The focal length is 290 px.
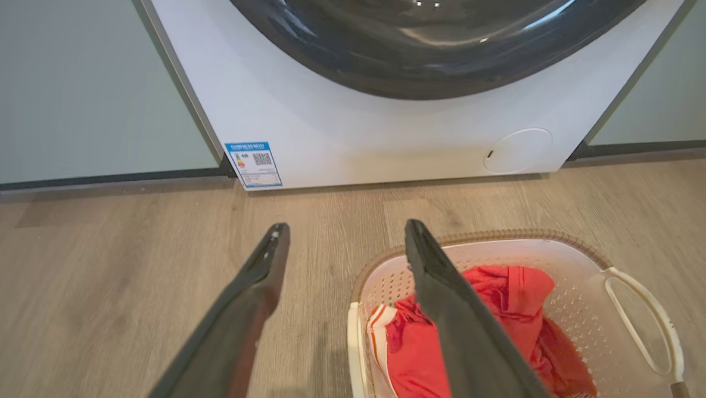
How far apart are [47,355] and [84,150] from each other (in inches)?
12.31

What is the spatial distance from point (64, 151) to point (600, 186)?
3.174ft

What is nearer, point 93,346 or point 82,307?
point 93,346

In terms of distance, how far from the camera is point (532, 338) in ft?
1.127

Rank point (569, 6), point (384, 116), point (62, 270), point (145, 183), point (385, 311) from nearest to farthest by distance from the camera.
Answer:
point (569, 6), point (385, 311), point (384, 116), point (62, 270), point (145, 183)

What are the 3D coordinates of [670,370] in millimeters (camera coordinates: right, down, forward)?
(289, 157, 247)

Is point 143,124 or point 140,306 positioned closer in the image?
point 143,124

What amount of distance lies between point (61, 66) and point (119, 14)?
0.119 m

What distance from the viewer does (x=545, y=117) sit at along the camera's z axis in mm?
435

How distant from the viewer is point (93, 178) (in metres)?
0.523

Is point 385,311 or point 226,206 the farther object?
point 226,206

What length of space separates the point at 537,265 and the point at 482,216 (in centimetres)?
17.6

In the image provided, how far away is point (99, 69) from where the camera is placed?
0.343 m

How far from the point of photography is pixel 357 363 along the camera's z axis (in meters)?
0.250

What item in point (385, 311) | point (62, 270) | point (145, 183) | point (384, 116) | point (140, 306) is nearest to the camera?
point (385, 311)

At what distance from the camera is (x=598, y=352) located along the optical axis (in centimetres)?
32.2

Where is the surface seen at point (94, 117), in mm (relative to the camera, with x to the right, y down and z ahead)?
(-364, -115, 400)

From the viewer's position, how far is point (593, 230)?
510 millimetres

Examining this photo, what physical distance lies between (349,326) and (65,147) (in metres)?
0.519

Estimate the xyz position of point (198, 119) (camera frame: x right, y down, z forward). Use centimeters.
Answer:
(-22.0, -11.4, 41.5)

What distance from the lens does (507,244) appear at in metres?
0.343

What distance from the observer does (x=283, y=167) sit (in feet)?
1.621

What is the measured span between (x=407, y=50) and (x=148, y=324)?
524 millimetres
